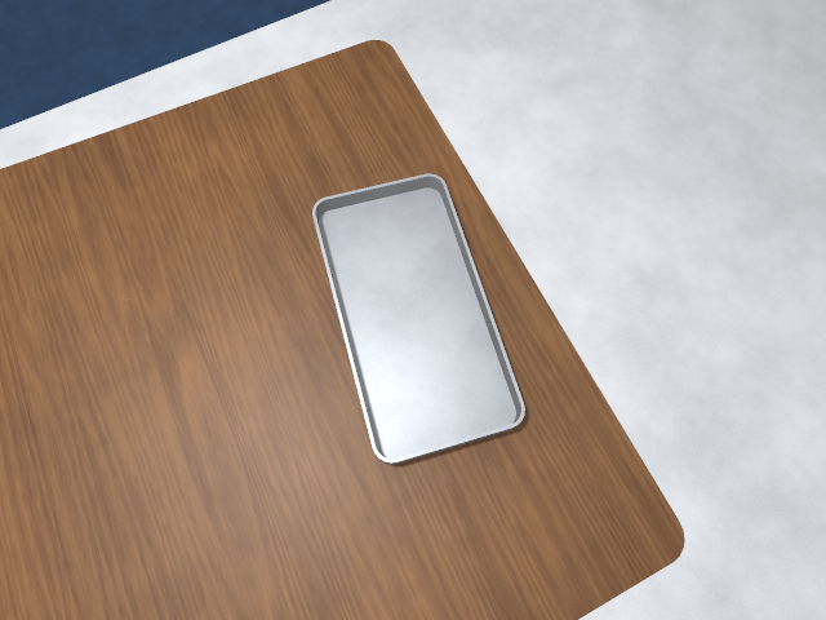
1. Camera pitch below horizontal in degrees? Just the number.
71
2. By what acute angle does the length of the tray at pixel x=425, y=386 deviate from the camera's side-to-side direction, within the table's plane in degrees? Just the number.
74
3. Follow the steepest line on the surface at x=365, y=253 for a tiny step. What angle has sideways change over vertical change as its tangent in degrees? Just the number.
90
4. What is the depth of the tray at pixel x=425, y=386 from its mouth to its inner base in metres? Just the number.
0.014
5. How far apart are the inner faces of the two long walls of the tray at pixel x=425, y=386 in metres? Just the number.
0.084
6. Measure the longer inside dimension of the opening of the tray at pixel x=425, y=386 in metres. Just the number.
0.166
